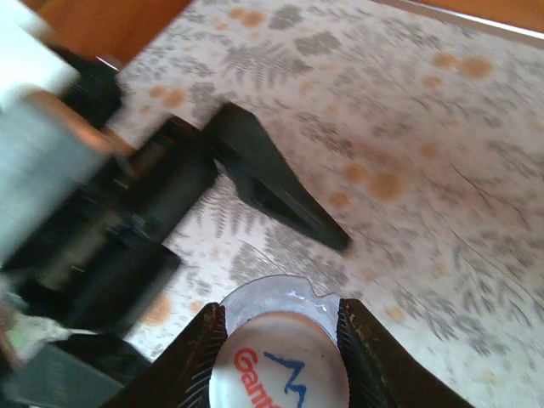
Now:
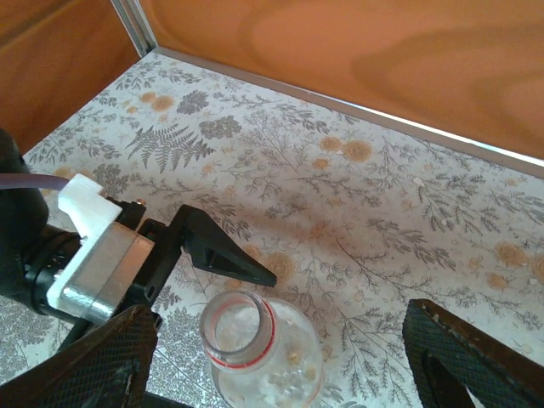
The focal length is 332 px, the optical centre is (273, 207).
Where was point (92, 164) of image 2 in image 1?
[186, 82]
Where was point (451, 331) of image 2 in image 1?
on the gripper
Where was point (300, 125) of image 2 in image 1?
[408, 40]
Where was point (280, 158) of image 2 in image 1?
[385, 76]
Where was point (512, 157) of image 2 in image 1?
out of view
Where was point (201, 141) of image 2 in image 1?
[298, 58]
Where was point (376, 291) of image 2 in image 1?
[495, 214]
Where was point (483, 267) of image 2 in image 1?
out of view
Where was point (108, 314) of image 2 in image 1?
moved
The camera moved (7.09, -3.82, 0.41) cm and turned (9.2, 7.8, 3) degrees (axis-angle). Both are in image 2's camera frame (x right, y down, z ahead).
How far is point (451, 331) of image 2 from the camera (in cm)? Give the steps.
Match in image 1: it moves with the camera, so can't triangulate
Depth by eye ≈ 7.1 cm
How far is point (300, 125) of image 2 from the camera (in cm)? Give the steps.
Match in image 1: (408, 40)
Lens distortion: small
With the camera's turn undone = (408, 40) rotated by (-9.2, -7.8, -3) degrees = (345, 103)
Disparity in x = 345 - 300 = 45 px
Pixels from centre = 345 - 273 = 72 px
Depth = (focal length * move right - pixels from centre * move ahead) / disparity = (332 * 7.09 - 72 * 0.41) / 45 = (2353.88 - 29.52) / 45 = 2324.36 / 45 = 51.7 cm
